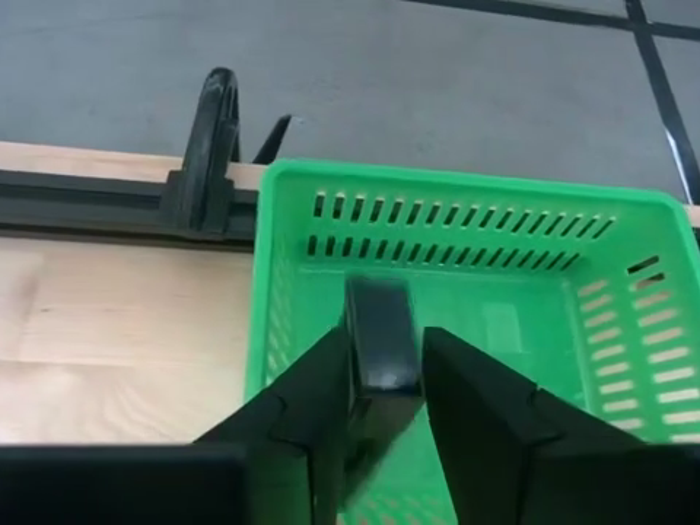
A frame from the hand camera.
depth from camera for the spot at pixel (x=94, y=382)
172 millimeters or so.
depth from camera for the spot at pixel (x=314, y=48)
1411 millimeters or so.
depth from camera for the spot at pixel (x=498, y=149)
1346 millimeters or so.
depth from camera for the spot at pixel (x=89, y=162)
205 millimeters or so.
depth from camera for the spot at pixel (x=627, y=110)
1496 millimeters or so.
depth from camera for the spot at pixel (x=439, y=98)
1400 millimeters or so.
